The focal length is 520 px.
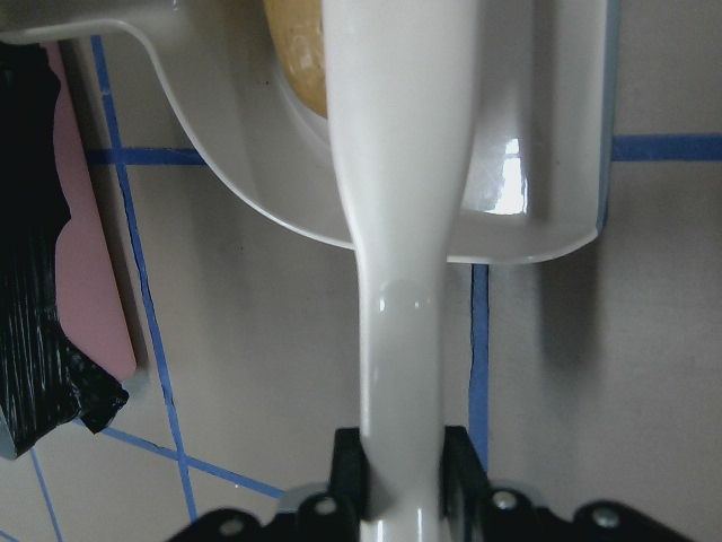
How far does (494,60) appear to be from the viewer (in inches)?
8.31

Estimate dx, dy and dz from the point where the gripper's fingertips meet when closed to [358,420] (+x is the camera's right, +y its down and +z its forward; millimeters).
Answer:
(-16, 30, 148)

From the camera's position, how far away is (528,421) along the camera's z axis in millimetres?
255

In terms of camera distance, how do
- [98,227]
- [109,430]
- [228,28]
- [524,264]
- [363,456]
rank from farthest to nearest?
[109,430]
[98,227]
[524,264]
[228,28]
[363,456]

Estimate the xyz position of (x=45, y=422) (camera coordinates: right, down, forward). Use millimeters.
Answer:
(-199, 96, 321)

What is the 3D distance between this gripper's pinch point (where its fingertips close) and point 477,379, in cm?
11.1

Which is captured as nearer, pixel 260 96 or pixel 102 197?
pixel 260 96

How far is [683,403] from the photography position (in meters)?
0.218

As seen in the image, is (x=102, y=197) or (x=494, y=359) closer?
(x=494, y=359)

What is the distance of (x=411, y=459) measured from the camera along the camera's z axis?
0.134 metres

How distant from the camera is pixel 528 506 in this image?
0.112 metres

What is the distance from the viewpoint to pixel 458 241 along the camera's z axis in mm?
220

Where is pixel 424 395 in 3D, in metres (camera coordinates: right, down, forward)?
(0.015, 0.033, 0.134)

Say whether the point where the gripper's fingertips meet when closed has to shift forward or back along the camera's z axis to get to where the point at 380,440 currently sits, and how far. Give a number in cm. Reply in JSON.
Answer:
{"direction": "back", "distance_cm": 2.6}

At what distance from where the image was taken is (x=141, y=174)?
329 mm

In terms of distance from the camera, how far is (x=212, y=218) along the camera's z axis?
12.25 inches

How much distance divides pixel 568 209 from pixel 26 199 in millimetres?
272

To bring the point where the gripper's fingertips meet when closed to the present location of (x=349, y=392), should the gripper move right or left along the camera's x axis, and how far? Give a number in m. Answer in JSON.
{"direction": "left", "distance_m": 0.022}

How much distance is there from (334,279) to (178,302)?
0.422ft

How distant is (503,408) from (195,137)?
7.42 inches

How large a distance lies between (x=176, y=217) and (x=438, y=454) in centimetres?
24.7

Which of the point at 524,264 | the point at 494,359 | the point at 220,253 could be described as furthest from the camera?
the point at 220,253

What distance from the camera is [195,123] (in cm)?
19.3

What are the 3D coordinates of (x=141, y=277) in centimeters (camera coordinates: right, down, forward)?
(-15.6, 0.7, 35.9)

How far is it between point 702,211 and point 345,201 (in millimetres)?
143

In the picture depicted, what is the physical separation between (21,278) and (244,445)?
6.94 inches
